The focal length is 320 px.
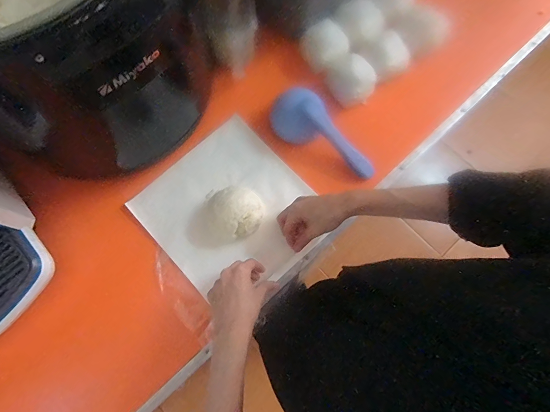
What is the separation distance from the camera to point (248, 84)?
59.3cm

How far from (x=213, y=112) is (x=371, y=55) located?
302 mm

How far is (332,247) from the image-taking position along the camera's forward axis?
1.744 ft

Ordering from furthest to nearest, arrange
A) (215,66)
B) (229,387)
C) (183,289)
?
1. (215,66)
2. (183,289)
3. (229,387)

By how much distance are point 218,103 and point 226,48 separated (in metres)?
0.094

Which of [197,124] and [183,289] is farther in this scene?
[197,124]

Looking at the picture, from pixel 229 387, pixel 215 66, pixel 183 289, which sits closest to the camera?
pixel 229 387

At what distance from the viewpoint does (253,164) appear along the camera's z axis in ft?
1.845

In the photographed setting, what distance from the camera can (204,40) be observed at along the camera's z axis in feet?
1.748

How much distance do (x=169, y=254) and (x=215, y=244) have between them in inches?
3.03

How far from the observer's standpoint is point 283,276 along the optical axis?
20.48 inches

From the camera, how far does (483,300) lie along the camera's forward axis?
42.8 centimetres

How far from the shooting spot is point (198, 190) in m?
0.547

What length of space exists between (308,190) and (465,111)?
32.4 centimetres

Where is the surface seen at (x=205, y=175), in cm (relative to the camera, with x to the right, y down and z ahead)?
(-12.3, -5.4, 55.6)

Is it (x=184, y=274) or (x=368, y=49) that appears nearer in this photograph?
(x=184, y=274)

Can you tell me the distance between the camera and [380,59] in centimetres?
59.4

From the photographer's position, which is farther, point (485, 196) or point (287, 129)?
point (287, 129)

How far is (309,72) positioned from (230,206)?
0.973 ft

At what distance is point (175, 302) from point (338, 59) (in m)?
0.491

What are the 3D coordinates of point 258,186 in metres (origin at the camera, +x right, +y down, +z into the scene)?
(-0.030, -0.033, 0.558)

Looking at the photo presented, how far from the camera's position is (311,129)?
0.540m

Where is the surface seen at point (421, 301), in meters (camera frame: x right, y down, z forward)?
(0.204, 0.135, 0.473)
